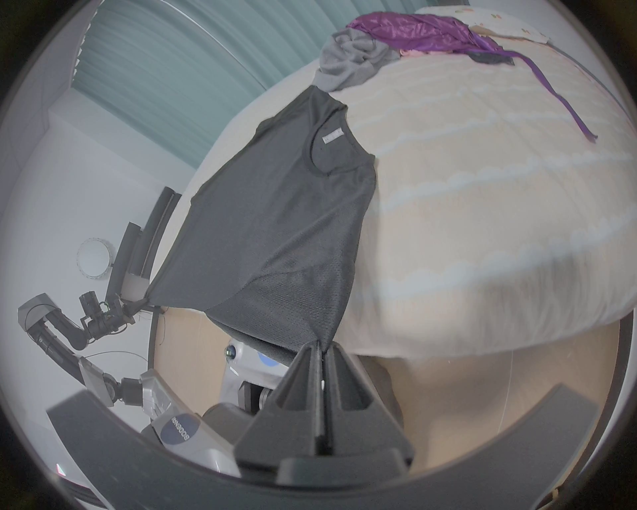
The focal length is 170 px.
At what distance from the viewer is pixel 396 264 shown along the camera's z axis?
12.4cm

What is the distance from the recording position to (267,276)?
0.587 ft

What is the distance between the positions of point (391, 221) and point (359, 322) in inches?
3.43

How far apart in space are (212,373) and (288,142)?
1.257 m

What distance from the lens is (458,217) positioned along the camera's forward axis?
108 millimetres

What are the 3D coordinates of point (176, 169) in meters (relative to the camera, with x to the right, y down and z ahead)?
(-2.066, -1.235, 1.889)

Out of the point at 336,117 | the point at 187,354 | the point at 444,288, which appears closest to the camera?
the point at 444,288

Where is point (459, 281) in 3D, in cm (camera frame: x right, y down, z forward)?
(9.5, 1.8, 9.6)

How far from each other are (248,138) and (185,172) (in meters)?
2.502

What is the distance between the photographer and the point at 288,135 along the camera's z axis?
28.9 cm

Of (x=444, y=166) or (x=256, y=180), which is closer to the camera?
(x=444, y=166)

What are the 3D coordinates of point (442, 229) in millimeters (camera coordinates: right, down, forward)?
(94, -19, 112)

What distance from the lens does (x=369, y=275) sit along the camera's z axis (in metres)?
0.133

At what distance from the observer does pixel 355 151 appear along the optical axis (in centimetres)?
18.3

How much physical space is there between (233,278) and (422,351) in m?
0.228

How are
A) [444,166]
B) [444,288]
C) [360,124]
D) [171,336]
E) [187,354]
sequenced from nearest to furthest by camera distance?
[444,288] < [444,166] < [360,124] < [187,354] < [171,336]

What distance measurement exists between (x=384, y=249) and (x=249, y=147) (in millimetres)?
446

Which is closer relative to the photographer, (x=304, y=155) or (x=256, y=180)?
(x=304, y=155)

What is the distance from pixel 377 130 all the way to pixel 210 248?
1.079 feet

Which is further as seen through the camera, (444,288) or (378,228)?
(378,228)

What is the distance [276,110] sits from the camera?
18.02 inches

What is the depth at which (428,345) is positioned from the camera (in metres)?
0.104

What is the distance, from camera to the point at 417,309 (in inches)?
4.27
